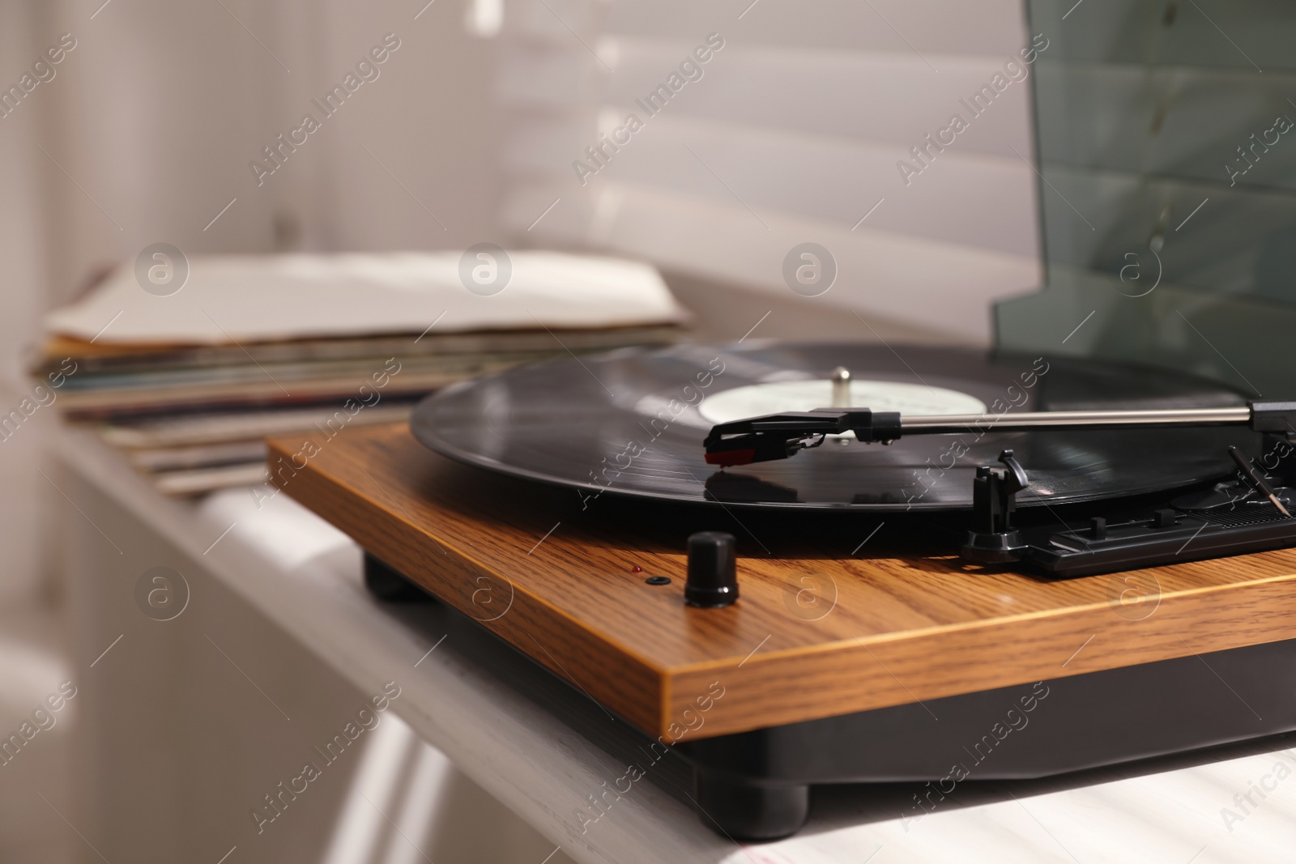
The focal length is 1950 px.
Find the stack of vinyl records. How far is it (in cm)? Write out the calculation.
Location: (317, 345)
Edge pixels: (49, 386), (665, 293)
Span in pixels = sqrt((665 - 49)^2 + (386 - 293)^2) = 623 px
True span: about 31.9 cm
Depth = focal length * true span / span in pixels = 1950 * 31.9 / 623 = 99.8 cm
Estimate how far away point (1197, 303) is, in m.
0.836
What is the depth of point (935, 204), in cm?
106.8
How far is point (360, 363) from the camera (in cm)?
100.1
